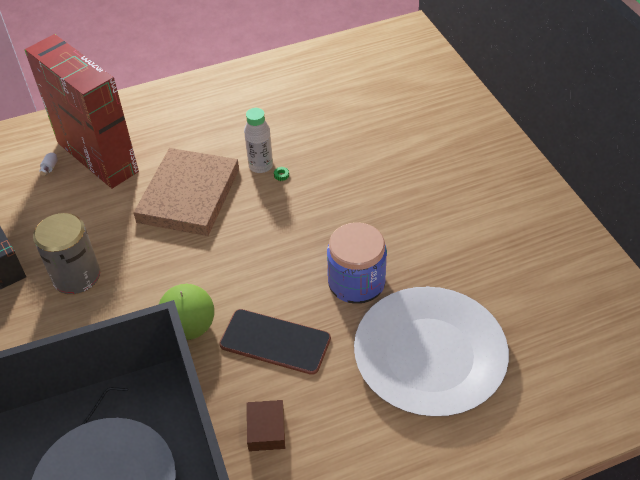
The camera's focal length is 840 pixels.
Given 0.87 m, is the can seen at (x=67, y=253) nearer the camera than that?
nope

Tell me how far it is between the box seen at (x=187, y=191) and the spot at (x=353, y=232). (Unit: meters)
0.32 m

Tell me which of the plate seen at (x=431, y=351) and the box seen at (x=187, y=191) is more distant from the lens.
the box

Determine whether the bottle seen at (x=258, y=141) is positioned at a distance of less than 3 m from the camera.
yep

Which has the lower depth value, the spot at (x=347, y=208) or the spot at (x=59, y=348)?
the spot at (x=59, y=348)

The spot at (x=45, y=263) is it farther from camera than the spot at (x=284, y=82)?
nope

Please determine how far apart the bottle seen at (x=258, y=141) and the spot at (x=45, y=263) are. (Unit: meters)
0.39 m

